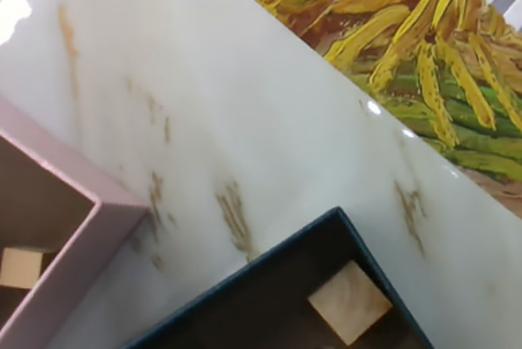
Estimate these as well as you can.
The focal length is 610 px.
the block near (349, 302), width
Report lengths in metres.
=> 0.029 m
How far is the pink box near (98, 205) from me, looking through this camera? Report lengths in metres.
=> 0.258 m
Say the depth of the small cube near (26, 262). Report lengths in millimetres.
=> 305 mm
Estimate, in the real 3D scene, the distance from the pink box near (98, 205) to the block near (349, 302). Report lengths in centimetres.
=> 12.4 cm
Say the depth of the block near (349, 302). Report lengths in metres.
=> 0.298 m
